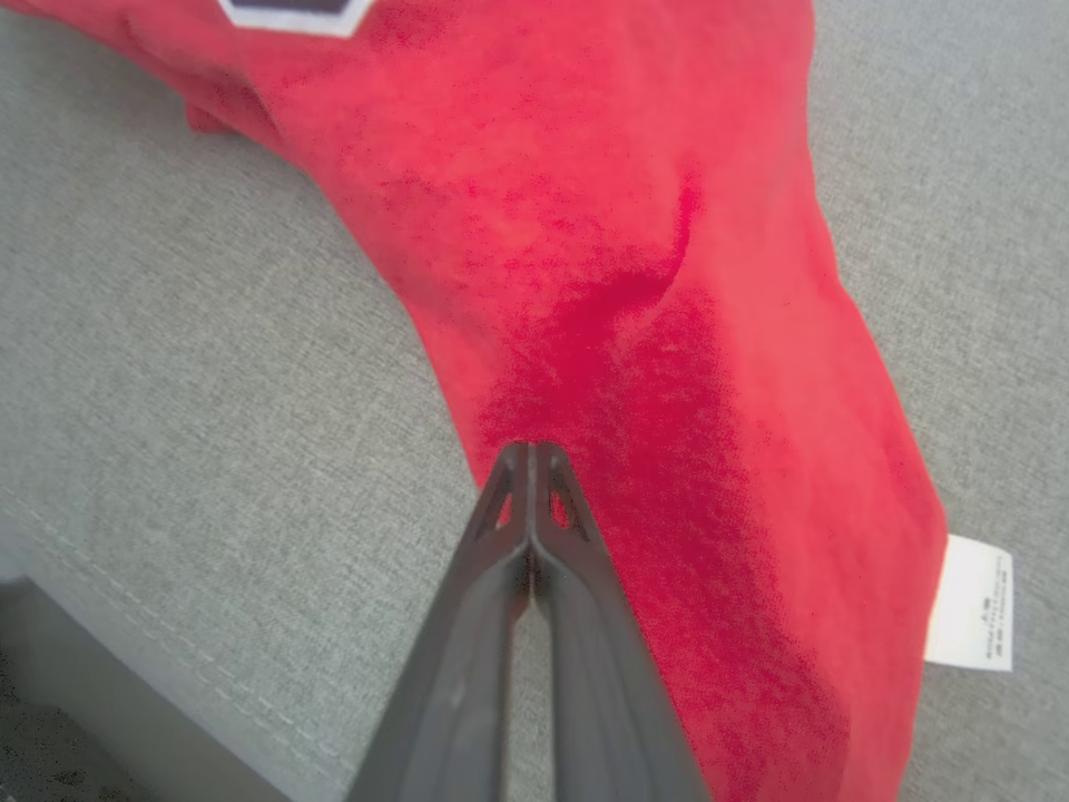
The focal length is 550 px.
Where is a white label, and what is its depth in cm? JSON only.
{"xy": [968, 633], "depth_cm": 10.9}
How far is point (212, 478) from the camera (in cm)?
13.1
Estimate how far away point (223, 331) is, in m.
0.14
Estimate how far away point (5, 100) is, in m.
0.16
